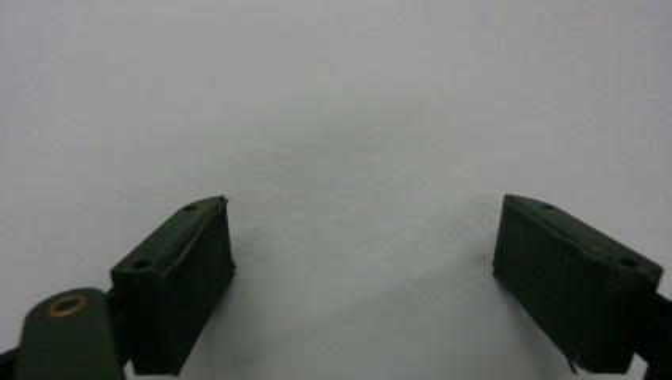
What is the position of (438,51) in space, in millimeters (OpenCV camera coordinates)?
(44, -61, 149)

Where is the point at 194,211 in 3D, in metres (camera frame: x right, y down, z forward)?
(-0.033, 0.005, 0.080)

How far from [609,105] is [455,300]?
10.6 centimetres

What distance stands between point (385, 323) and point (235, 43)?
0.427 feet

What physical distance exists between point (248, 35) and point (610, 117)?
153mm

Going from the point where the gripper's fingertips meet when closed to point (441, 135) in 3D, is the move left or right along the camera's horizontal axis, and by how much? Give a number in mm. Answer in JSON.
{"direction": "right", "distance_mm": 29}

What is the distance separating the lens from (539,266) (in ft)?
0.242

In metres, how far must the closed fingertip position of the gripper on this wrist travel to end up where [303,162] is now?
0.028

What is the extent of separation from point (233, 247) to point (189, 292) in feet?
0.126

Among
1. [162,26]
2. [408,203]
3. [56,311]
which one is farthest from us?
[162,26]

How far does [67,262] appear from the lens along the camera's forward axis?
0.337 feet

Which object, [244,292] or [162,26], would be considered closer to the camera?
[244,292]

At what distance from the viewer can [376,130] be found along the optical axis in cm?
12.7

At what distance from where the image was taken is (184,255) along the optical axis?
65 mm

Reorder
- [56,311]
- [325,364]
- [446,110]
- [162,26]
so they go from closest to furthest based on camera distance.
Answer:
1. [56,311]
2. [325,364]
3. [446,110]
4. [162,26]

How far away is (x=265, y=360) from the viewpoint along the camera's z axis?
90mm

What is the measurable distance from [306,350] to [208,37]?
13.7cm

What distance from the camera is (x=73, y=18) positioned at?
15.9 cm

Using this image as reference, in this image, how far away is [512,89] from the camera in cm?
13.9

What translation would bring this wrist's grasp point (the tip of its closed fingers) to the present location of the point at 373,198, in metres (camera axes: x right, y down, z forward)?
(0.003, -0.005, 0.000)

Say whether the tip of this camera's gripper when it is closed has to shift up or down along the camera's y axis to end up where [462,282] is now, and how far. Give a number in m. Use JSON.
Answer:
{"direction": "down", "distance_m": 0.019}

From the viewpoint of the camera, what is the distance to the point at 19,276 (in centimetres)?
10.0

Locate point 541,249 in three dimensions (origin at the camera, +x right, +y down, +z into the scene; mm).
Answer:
(43, 13, 72)

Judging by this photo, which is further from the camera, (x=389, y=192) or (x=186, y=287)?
(x=389, y=192)

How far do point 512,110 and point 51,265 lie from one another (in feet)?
0.546

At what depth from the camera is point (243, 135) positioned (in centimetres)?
12.6

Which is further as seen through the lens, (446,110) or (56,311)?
(446,110)
